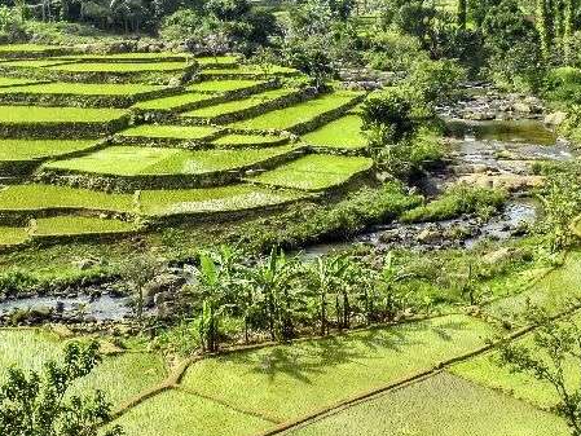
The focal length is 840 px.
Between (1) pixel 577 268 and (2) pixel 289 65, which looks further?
(2) pixel 289 65

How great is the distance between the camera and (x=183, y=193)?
111ft

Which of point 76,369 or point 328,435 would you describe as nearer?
point 76,369

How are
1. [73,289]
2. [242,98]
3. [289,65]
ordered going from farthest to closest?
[289,65] > [242,98] > [73,289]

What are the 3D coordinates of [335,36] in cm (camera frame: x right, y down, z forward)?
(390, -1574, 7177)

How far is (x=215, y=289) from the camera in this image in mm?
22639

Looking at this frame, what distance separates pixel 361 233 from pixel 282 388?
528 inches

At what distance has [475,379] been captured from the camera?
20.2 metres

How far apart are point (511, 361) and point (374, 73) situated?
51.2m

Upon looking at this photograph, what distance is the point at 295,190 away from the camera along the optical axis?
34.3 meters

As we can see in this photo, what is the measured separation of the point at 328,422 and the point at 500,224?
56.1ft

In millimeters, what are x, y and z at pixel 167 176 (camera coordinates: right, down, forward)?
(-5079, -1726, 34279)

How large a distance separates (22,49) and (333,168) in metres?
28.7

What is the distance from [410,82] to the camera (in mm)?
56023

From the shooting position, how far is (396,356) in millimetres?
21401

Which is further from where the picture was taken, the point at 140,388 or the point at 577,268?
the point at 577,268

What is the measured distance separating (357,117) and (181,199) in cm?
1793

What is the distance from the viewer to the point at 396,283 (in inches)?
1023

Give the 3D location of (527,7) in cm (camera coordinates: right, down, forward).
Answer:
(2183, -1952, 7683)

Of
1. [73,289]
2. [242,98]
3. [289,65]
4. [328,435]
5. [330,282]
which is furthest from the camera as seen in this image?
[289,65]

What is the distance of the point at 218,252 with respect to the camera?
25.3m

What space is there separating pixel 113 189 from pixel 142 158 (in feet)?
11.0

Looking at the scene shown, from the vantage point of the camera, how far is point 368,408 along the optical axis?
18.9 meters
